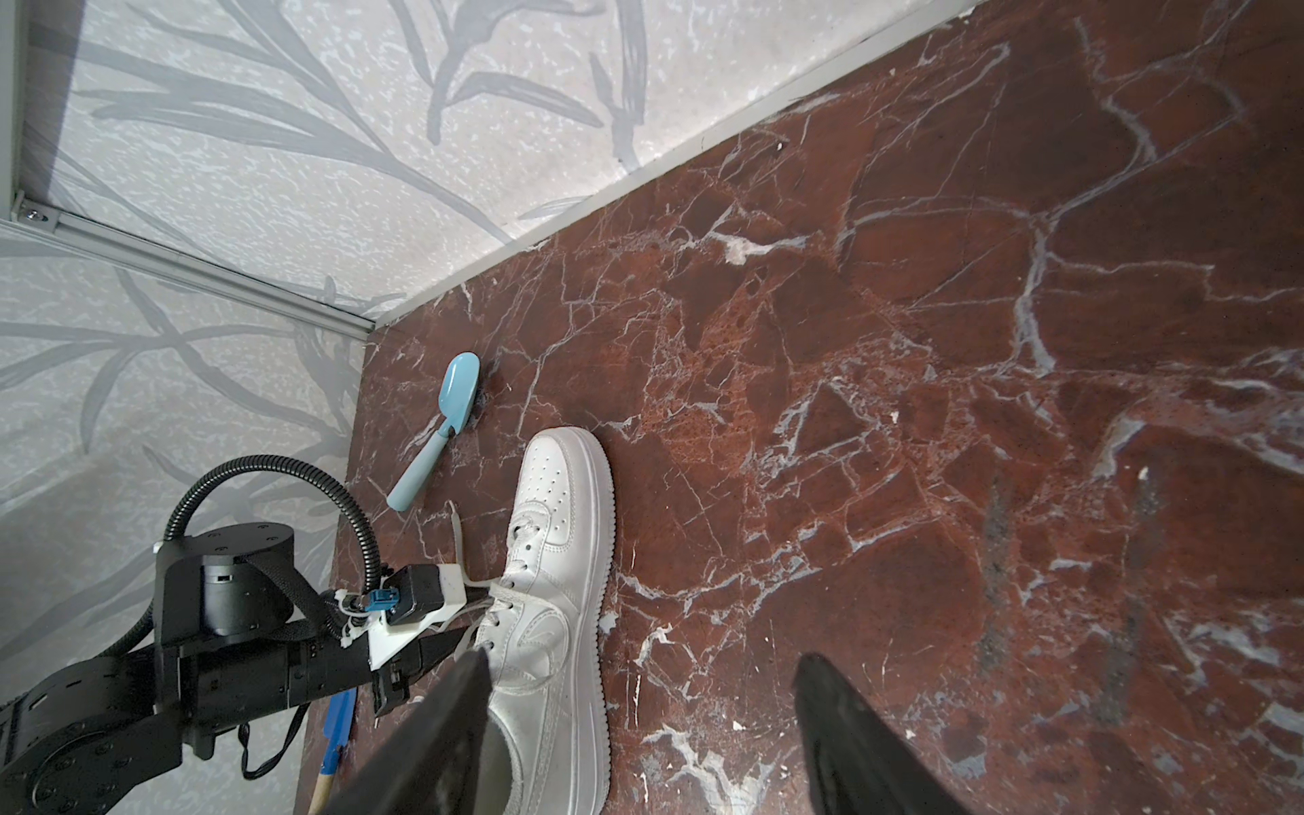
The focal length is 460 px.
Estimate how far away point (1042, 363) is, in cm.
23.6
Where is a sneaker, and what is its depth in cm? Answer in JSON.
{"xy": [545, 756], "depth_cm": 29.7}
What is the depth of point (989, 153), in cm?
26.9
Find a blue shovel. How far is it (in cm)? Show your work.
Position in the image: (464, 369)
Edges: (402, 510), (475, 355)
Span in pixels = sqrt((475 - 402)**2 + (510 - 355)**2) = 171 px
Actual span ~ 20.0 cm
Depth = focal length * actual span / span in pixels = 460 * 20.0 / 171 = 53.8 cm
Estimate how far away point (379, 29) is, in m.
0.361
